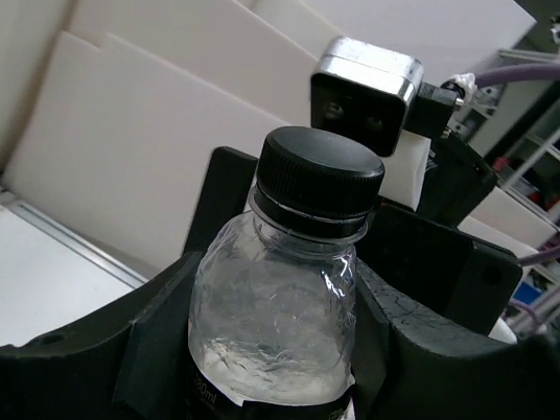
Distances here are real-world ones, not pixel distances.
> Work out how far the spot at (17, 206) is from the spot at (317, 274).
89.6 cm
> Is the spot at (508, 360) located more distant from the camera compared to the spot at (317, 274)?
no
> 6.6 cm: is the spot at (263, 296) farther than that from the camera?
yes
